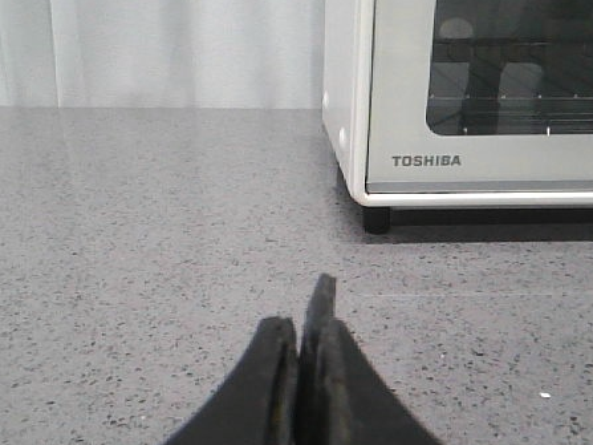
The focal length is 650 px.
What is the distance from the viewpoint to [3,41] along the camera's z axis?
744mm

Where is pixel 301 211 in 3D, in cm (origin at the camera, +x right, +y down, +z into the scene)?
(0.4, -0.7, 45.6)

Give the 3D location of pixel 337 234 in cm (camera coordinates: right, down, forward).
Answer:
(2.7, 0.8, 41.8)

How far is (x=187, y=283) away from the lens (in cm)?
35.6

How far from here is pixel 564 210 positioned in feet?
1.40

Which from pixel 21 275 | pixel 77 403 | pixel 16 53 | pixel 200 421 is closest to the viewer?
pixel 200 421

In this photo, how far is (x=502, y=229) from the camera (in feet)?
1.40

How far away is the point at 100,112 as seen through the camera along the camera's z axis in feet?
2.46

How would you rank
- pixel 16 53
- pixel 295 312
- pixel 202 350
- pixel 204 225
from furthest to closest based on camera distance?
pixel 16 53
pixel 204 225
pixel 295 312
pixel 202 350

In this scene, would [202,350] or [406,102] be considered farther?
[406,102]

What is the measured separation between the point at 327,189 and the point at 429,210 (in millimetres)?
100

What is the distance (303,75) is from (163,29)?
16.7 centimetres

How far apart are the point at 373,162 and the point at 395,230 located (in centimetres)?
5.8

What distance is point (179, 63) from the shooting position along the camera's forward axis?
29.96 inches

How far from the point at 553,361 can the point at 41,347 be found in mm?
227

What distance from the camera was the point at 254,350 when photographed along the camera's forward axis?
0.355 ft

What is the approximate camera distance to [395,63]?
36.5 centimetres

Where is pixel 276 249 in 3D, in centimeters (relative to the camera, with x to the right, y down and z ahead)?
(-1.2, 1.6, 39.8)

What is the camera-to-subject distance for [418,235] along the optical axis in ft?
1.36

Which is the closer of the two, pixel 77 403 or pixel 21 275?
pixel 77 403

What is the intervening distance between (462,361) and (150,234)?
220 mm

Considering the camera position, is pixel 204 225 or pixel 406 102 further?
pixel 204 225

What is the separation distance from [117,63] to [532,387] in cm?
62.9
